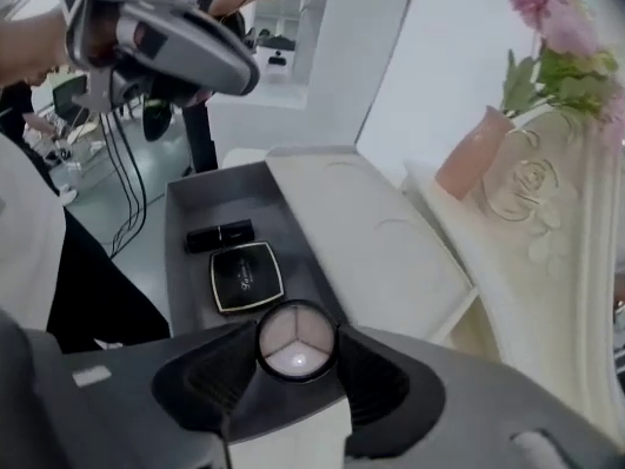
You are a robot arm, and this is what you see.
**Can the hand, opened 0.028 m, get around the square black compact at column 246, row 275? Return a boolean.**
False

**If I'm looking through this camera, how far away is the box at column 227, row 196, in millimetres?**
I'd estimate 222 mm.

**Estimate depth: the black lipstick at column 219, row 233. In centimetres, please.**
Estimated at 18.5 cm.

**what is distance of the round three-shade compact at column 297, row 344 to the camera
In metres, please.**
Estimated at 0.091 m.

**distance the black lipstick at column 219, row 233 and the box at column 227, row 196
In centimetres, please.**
About 6.3 cm apart.

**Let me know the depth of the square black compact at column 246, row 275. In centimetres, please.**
I'd estimate 16.3 cm.

